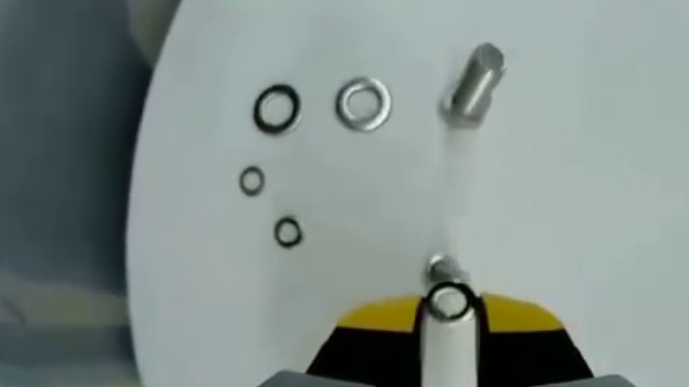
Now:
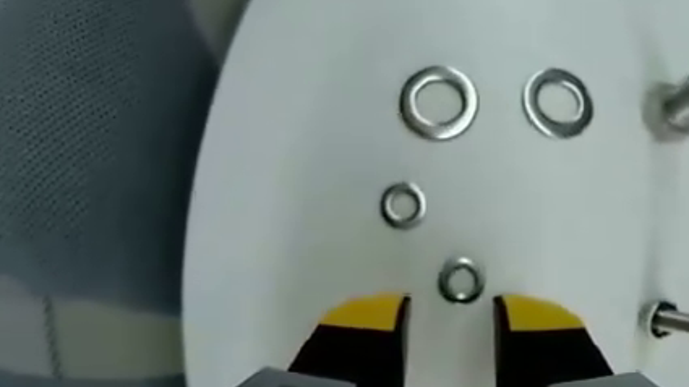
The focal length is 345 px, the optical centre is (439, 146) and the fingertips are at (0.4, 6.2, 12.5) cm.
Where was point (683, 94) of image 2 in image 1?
[460, 89]
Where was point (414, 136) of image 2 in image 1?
[262, 133]
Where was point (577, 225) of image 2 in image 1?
[371, 194]
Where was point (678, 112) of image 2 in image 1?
[465, 104]
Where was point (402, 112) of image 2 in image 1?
[256, 117]
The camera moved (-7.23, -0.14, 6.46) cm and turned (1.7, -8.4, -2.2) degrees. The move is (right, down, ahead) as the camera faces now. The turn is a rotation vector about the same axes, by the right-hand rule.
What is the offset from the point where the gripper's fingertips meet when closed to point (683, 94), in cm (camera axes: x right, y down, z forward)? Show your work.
In image 1: (460, 89)
Lens distortion: too large to triangulate
Estimated depth: about 13.1 cm
Right of the camera: about 11.4 cm
Down from the camera: about -2.4 cm
Offset = (right, down, depth) - fingertips = (11.4, -2.4, 13.1) - (0.4, 6.2, 12.5) = (11.0, -8.6, 0.6) cm
Between the fingers? no
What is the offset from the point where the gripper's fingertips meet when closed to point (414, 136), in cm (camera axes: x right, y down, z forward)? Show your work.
In image 1: (262, 133)
Lens distortion: too large to triangulate
Estimated depth: about 15.0 cm
Right of the camera = (x - centre x) * depth / focal length = (414 - 439) * 15.0 / 345 = -1.1 cm
Down from the camera = (y - centre y) * depth / focal length = (136 - 146) * 15.0 / 345 = -0.4 cm
Offset = (right, down, depth) - fingertips = (-1.1, -0.4, 15.0) - (0.4, 6.2, 12.5) = (-1.5, -6.6, 2.5) cm
Between the fingers? no
